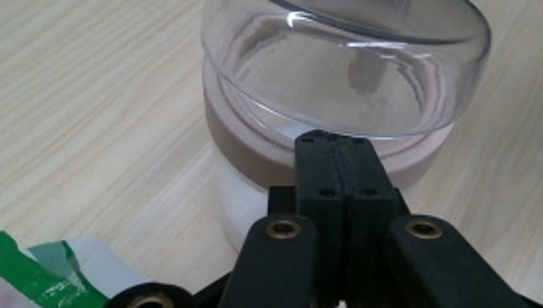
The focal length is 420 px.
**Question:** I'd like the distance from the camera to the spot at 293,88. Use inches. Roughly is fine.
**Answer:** The depth is 5 inches.

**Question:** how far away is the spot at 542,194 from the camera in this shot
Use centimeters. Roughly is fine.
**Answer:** Roughly 22 centimeters.

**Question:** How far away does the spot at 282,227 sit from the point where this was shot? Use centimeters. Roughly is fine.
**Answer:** I'd estimate 8 centimeters.

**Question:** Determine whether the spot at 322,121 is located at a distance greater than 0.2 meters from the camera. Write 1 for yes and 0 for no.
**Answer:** 0

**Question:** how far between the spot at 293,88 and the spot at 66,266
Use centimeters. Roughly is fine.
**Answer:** Roughly 9 centimeters in a straight line.

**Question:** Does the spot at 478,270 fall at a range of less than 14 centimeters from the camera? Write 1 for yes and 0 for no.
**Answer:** 1

